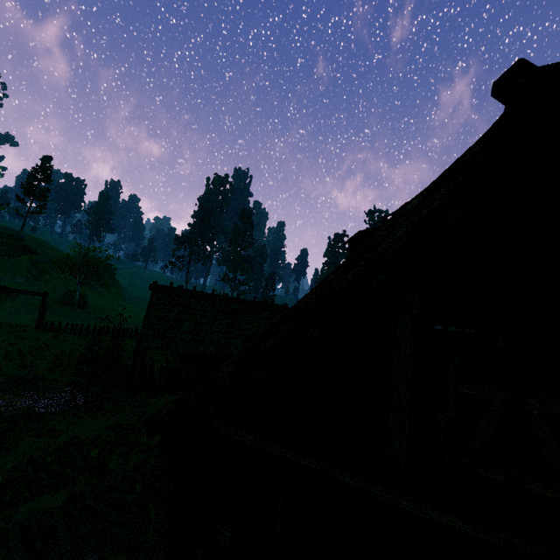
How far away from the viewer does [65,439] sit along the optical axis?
34.4ft

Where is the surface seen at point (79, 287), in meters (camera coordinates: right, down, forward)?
(-30.46, 1.13, 42.47)

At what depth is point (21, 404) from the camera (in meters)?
15.9

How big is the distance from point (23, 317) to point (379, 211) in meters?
72.3

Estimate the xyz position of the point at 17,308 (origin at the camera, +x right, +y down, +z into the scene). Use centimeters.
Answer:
(-3501, 379, 3728)

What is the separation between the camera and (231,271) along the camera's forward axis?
7712 centimetres

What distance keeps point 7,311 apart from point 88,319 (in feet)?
27.9

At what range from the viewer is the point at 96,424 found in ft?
41.5

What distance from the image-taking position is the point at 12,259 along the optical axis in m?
47.8

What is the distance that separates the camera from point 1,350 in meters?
21.7

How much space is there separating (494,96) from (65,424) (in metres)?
17.0

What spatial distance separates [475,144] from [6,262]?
65.0 metres

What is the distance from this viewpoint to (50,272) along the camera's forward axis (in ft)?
169

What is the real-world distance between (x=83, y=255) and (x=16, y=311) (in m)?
10.5

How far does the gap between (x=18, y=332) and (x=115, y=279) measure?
4268 cm

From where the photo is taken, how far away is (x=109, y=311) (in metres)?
49.1

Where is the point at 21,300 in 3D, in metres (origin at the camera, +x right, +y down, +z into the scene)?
(-36.91, 2.94, 39.97)

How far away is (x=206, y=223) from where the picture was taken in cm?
7406
